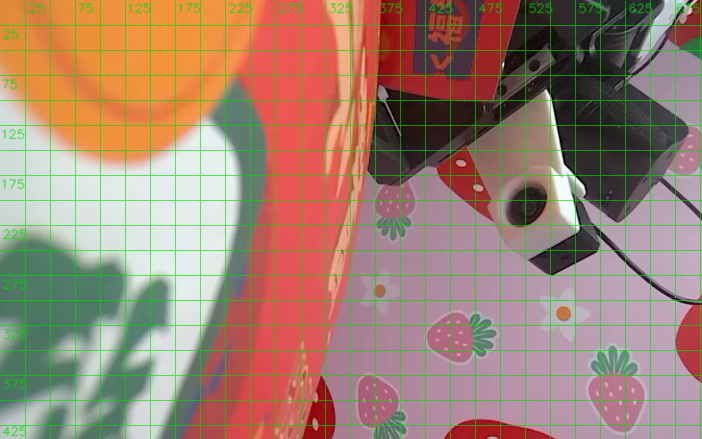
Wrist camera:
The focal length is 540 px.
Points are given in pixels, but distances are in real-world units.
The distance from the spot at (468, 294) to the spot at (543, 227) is 54 cm.
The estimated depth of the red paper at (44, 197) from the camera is 4 cm.
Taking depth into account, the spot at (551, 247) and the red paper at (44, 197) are 23 cm apart.
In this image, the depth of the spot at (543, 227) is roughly 24 cm.
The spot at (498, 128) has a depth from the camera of 28 cm.
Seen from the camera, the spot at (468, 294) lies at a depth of 76 cm.
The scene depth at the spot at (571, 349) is 70 cm.
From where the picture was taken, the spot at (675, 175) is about 70 cm away.
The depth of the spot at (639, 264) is 69 cm.
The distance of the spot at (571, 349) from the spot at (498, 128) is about 51 cm.
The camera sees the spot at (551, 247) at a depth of 24 cm.
